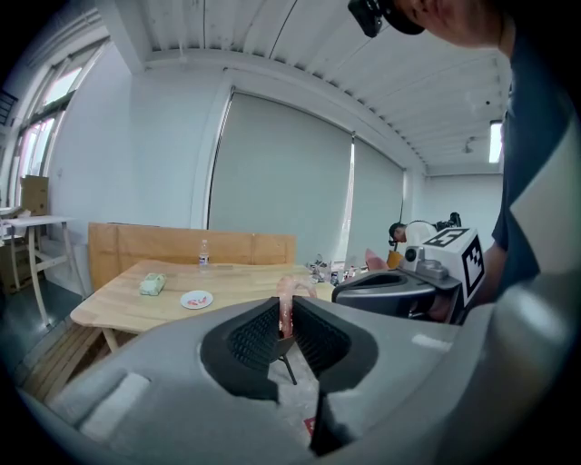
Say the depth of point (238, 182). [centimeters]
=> About 131.8 centimeters.
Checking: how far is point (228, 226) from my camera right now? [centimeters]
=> Around 133.5 centimeters.
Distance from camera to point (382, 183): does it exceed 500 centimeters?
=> No
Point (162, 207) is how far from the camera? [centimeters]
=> Estimated at 91.3 centimeters.
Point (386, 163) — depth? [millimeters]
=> Roughly 2268 millimeters from the viewpoint.
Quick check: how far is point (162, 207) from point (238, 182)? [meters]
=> Around 0.746 meters.
